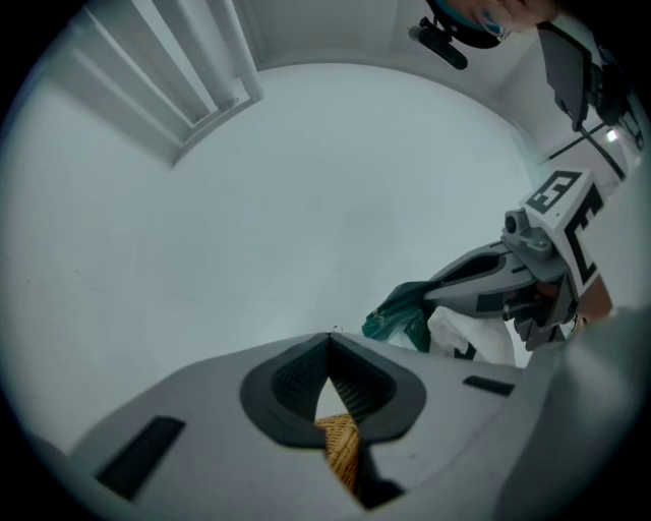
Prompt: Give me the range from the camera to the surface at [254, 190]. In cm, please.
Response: 51.6cm

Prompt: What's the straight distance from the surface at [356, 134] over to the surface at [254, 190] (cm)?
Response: 46.6cm

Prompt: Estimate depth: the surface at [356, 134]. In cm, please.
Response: 51.9cm

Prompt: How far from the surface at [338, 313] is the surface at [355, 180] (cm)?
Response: 46.4cm

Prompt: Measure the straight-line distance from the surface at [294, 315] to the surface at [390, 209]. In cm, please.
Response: 48.8cm

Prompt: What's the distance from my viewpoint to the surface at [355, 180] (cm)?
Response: 50.7cm

